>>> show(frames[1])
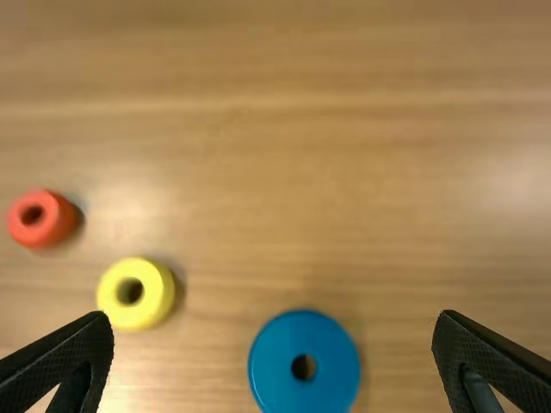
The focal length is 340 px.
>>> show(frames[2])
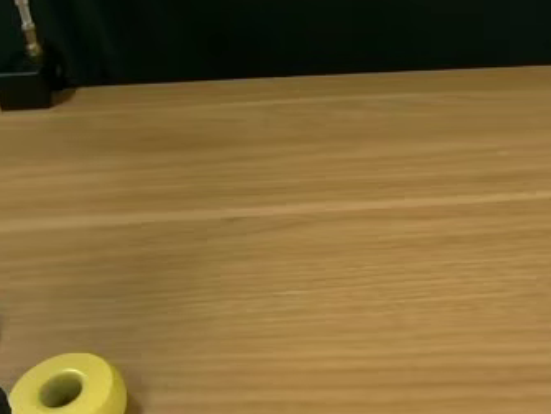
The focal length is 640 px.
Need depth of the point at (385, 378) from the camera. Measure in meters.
0.296
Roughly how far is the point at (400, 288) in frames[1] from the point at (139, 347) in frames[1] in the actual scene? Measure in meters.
0.180
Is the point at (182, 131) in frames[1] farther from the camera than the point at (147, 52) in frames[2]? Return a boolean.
False
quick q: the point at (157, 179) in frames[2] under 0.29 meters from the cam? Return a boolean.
False
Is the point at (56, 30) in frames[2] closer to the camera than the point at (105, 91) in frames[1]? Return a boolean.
False
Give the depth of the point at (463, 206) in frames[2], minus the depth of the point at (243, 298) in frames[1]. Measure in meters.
0.183
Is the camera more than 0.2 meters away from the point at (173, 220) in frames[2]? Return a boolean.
True
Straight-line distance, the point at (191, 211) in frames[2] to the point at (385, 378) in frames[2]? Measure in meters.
0.185
